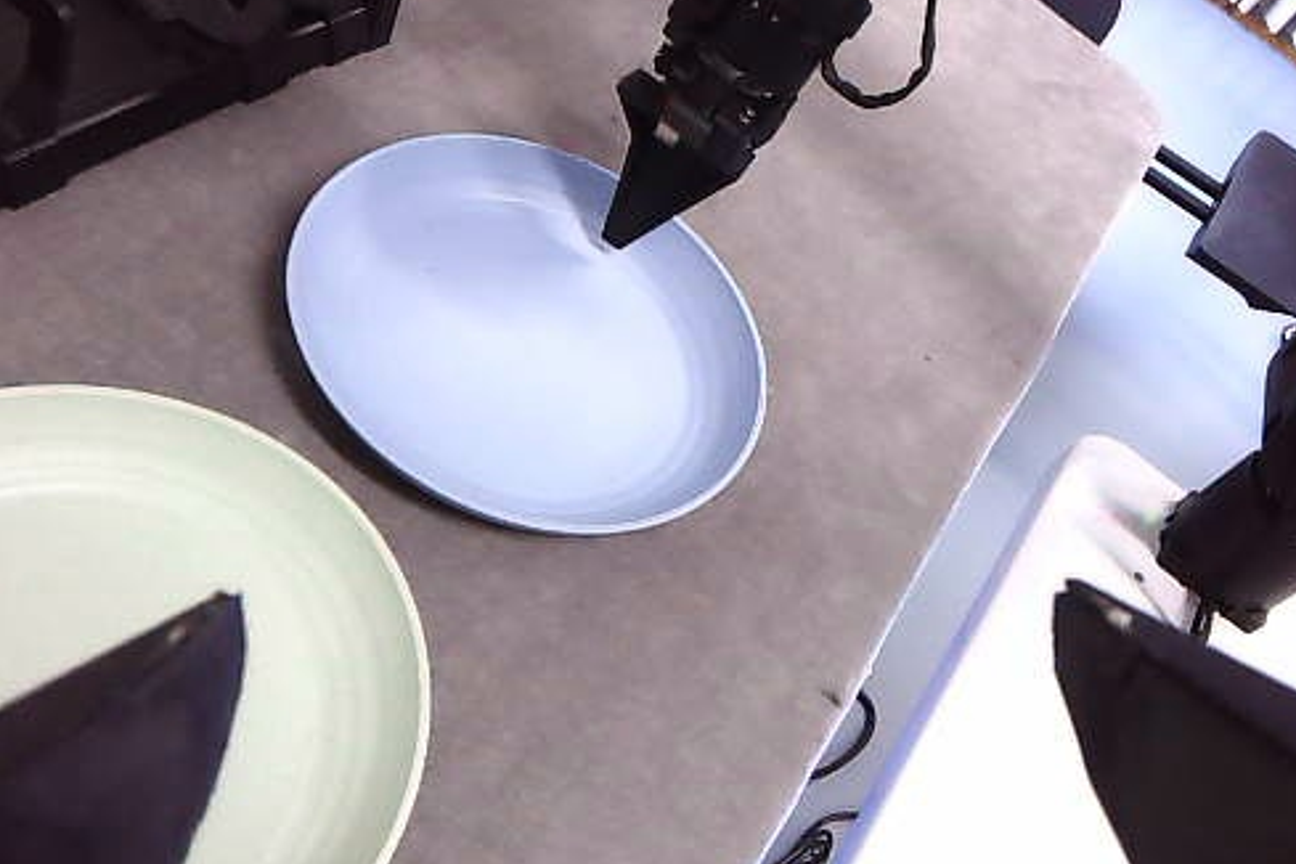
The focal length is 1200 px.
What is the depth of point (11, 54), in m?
0.463
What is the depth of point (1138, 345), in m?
1.987
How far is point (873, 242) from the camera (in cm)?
63.7
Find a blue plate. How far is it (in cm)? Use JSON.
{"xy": [557, 380], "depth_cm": 49.3}
